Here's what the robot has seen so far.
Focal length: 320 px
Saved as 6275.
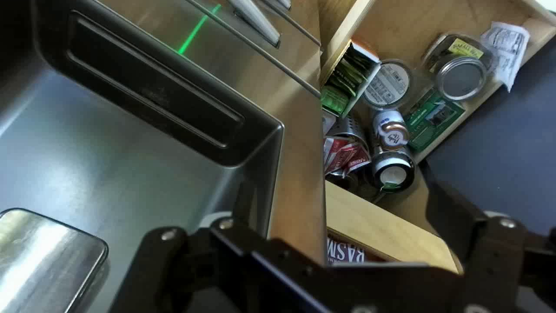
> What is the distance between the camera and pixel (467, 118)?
Roughly 70.1 cm from the viewpoint.
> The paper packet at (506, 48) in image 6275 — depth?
About 59.8 cm from the camera.
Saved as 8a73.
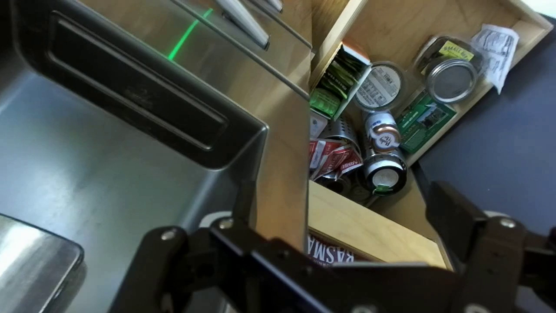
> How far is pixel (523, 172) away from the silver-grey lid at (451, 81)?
roughly 20.4 cm
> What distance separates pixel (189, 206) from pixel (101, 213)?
Roughly 7.4 cm in a straight line.
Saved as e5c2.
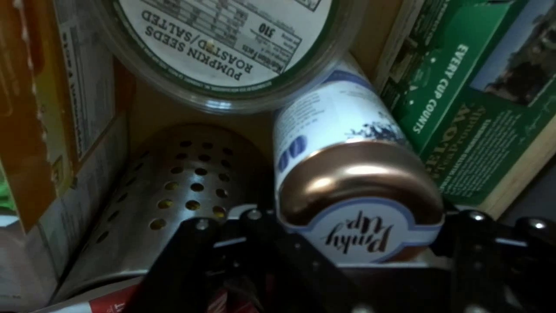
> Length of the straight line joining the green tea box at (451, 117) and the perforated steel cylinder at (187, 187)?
~14.3 cm
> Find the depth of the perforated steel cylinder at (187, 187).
18.5 cm.
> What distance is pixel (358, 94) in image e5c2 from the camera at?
Roughly 15.1 cm.
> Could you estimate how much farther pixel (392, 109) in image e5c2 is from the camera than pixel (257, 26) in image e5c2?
Approximately 2.8 cm.
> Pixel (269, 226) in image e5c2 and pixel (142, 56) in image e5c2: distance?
It comes to 9.9 cm.
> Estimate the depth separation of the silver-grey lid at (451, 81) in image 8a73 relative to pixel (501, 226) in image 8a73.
It's 49.7 cm deeper.
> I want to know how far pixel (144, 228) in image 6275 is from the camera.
Roughly 27.0 cm from the viewpoint.
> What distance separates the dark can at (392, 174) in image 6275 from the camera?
I'd estimate 73.1 cm.
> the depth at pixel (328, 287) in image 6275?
About 7.6 cm.
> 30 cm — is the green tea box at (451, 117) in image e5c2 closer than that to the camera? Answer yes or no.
Yes.
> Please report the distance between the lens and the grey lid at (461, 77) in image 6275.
It's about 60.9 cm away.
